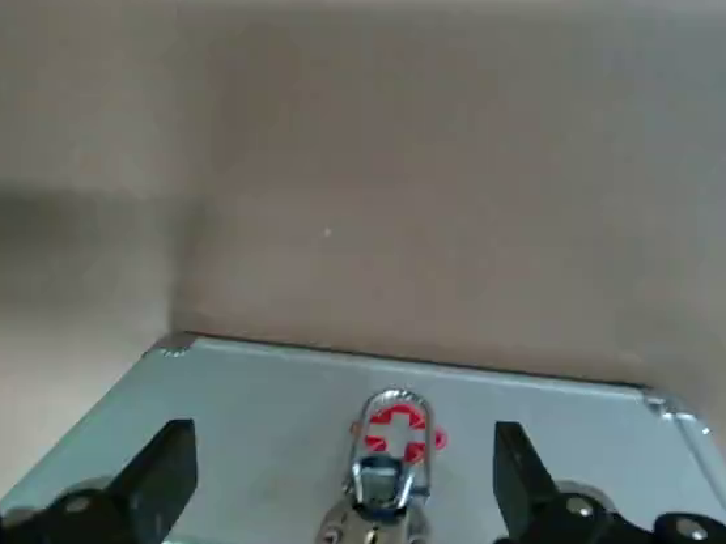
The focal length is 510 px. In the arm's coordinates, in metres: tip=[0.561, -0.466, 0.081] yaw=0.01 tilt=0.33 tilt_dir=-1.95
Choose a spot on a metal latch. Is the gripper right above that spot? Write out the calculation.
Metal latch: pixel (377, 531)
Going straight down, the gripper lands at: (382, 300)
Error right in the image: about 0.012 m
Error up in the image: about -0.013 m
Image right, in the arm's axes = (cos(yaw), sin(yaw)) = (cos(0.01), sin(0.01)) = (1.000, 0.010)
Image up, in the arm's axes = (-sin(yaw), cos(yaw)) = (-0.010, 1.000)
Move = error right * image right + error up * image up = 0.012 * (1.000, 0.010) + (-0.013) * (-0.010, 1.000) = (0.012, -0.013) m
Goal = tip + move = (0.561, -0.466) + (0.012, -0.013) = (0.573, -0.479) m
Distance to move = sqrt(0.012^2 + (-0.013)^2) = 0.018 m
Lined up (within 0.02 m)? 0.018 < 0.02, so yes
